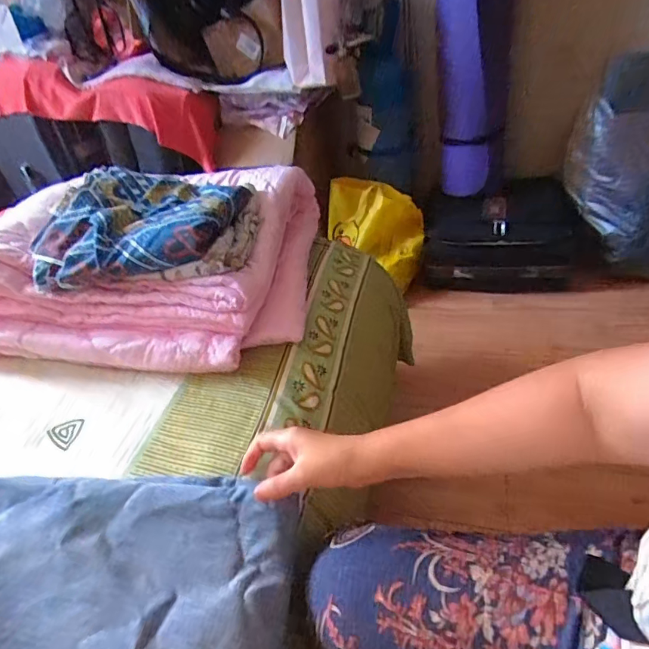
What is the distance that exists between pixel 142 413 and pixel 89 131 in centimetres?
106.8

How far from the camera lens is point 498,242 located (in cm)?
136.0

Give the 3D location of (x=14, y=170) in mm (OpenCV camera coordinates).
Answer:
(-987, -491, 1450)

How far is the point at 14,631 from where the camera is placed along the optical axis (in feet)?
1.292

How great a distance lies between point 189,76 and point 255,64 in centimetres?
18.8

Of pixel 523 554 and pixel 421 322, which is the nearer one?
pixel 523 554

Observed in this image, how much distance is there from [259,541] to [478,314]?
111.2cm

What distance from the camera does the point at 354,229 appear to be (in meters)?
1.485

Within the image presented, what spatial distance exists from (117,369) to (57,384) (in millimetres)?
96

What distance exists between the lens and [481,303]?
143.4cm

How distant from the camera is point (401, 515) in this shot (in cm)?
95.2

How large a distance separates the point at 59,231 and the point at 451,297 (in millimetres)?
1122

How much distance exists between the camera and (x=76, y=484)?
0.491 m

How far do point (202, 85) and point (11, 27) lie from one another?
0.576 metres

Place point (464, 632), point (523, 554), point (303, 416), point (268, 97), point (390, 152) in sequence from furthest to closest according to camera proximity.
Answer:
point (390, 152), point (268, 97), point (303, 416), point (523, 554), point (464, 632)

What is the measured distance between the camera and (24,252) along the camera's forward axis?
70.2cm

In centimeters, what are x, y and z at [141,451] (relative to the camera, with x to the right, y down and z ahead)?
(-23.4, 16.3, 58.2)

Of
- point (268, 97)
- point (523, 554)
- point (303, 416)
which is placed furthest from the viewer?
point (268, 97)

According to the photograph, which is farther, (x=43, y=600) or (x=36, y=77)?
(x=36, y=77)

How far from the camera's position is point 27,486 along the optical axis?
0.489m

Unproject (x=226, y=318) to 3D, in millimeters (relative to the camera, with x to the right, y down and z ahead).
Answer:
(-135, -9, 633)

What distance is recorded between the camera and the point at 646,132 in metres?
1.235
